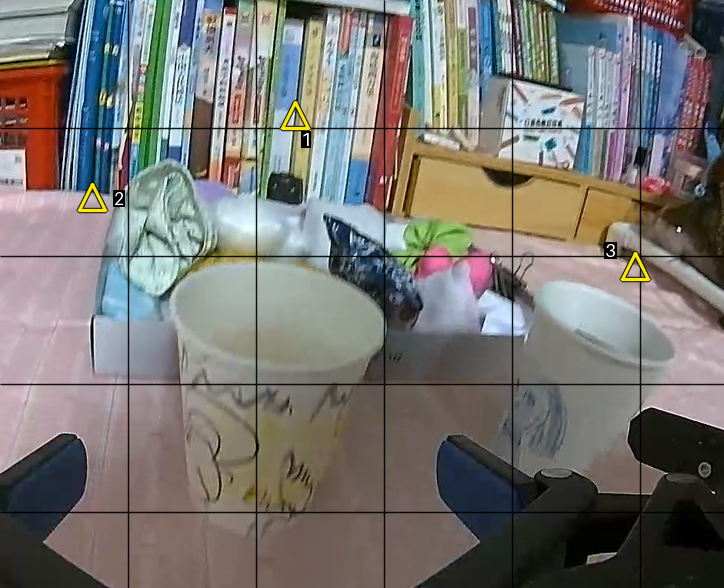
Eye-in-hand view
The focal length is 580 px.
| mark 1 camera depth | 0.623 m |
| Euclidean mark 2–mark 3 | 0.626 m |
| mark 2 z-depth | 0.519 m |
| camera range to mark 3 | 0.660 m |
